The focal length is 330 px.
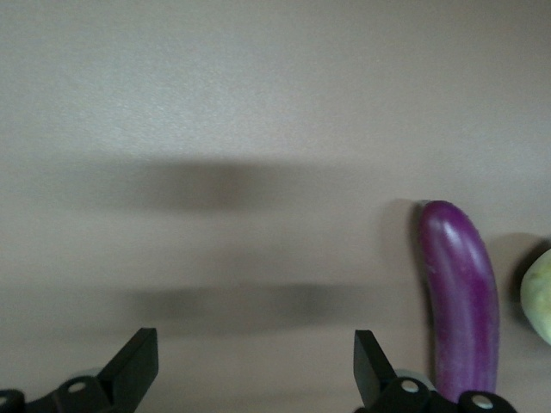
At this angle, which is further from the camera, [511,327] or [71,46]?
[511,327]

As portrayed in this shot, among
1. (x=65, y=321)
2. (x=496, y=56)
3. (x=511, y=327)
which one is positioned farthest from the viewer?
(x=511, y=327)

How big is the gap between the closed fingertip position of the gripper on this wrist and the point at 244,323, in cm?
5.5

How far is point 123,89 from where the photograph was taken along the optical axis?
0.18 m

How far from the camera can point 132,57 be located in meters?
0.18

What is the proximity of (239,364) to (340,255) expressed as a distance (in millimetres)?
98

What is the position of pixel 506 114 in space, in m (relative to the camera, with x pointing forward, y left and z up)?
(0.225, -0.156, 0.066)

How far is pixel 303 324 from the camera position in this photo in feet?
0.74

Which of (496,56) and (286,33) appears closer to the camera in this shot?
(286,33)

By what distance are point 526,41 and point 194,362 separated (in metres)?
0.30

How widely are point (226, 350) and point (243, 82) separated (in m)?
0.17

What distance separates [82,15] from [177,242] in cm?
12.9

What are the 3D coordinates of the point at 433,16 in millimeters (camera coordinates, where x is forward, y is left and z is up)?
(204, -96, 119)

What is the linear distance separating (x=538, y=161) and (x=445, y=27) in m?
0.12

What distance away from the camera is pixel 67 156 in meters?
0.18

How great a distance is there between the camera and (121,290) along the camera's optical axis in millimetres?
197

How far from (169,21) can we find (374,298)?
21.2cm

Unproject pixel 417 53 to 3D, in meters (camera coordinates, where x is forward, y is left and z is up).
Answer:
(0.206, -0.086, 0.097)

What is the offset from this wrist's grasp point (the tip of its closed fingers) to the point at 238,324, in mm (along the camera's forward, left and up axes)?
(52, 16, -12)

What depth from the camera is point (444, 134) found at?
219mm

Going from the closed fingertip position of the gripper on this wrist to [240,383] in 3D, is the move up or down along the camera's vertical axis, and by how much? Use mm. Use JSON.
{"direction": "down", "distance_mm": 54}

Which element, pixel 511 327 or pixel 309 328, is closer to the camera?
pixel 309 328

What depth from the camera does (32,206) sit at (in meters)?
0.18

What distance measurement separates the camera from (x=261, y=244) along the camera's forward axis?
0.21 m

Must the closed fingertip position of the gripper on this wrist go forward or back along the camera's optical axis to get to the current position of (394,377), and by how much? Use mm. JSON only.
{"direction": "back", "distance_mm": 52}

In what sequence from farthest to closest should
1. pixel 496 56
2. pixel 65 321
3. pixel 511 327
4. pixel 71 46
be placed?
pixel 511 327
pixel 496 56
pixel 65 321
pixel 71 46

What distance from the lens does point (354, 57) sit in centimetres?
19.9
